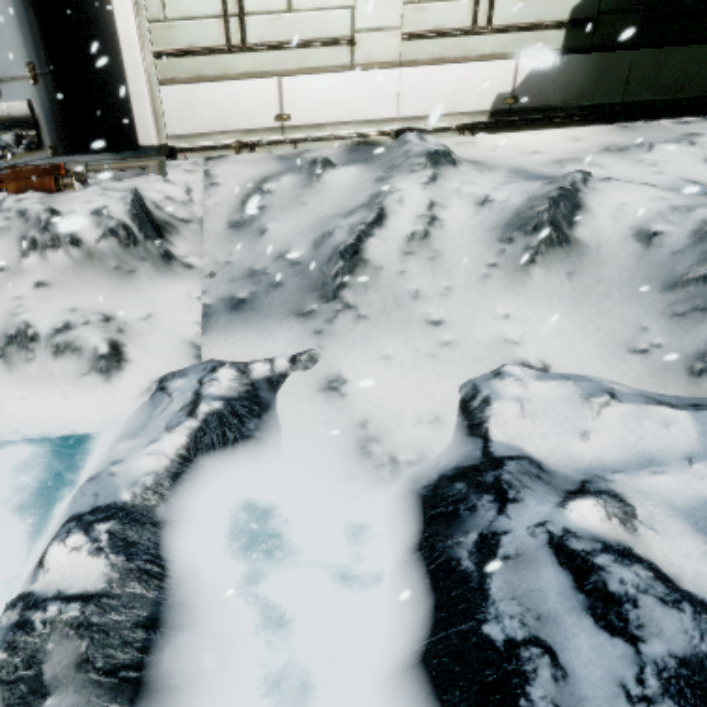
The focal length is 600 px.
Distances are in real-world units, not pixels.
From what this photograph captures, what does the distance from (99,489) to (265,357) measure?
85.8 inches

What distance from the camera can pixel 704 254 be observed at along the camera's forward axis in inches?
255

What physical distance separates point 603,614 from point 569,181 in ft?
17.7

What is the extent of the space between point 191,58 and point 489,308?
6.01 m

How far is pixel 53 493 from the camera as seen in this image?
4.75 meters

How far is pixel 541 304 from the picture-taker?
6.40m

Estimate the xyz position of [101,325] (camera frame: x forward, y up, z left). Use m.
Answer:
(5.93, 0.27, 2.59)

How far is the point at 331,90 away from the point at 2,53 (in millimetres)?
4659

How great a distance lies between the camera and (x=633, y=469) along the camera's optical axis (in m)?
4.62

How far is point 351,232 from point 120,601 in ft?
15.2

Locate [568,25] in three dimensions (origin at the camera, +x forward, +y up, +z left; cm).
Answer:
(987, 476, -308)

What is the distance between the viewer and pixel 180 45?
8935mm

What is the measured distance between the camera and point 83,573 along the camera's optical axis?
11.3 ft

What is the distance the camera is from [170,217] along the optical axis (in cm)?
787

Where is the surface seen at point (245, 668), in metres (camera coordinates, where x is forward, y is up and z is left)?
(3.40, -1.93, 0.66)

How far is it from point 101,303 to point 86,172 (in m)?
3.37

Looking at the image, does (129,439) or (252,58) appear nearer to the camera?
(129,439)

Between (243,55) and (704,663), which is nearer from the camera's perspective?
(704,663)

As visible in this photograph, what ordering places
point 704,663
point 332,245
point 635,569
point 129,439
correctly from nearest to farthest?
point 704,663
point 635,569
point 129,439
point 332,245

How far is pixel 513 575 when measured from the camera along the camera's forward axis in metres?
3.51

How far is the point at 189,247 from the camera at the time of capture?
7.62 meters

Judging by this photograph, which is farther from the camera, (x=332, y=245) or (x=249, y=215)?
(x=249, y=215)

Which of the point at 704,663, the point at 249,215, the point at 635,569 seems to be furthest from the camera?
the point at 249,215
